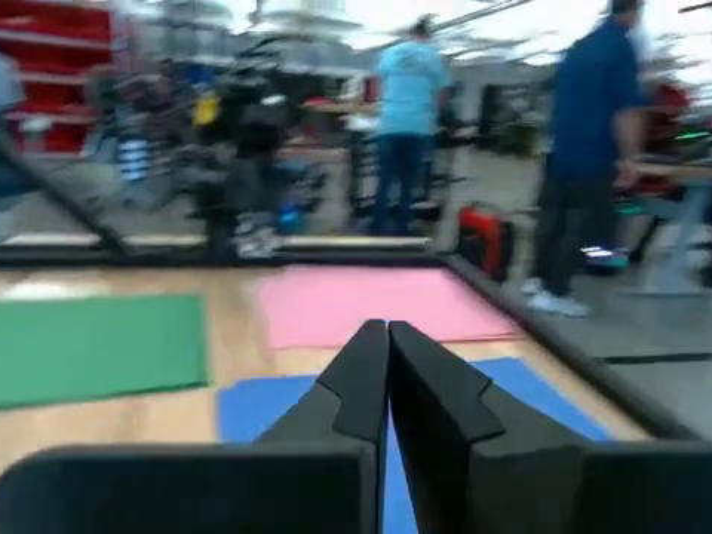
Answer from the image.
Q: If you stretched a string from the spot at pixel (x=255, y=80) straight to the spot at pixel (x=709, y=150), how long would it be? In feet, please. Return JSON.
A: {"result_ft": 9.1}
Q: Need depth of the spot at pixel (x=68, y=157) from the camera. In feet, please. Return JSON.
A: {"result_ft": 12.0}
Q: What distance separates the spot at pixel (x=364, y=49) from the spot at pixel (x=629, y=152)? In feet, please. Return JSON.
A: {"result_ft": 9.5}
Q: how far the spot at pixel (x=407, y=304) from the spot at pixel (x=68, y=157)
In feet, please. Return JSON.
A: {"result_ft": 12.8}
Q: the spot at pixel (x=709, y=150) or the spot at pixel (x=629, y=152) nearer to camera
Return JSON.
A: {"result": "spot at pixel (x=629, y=152)"}
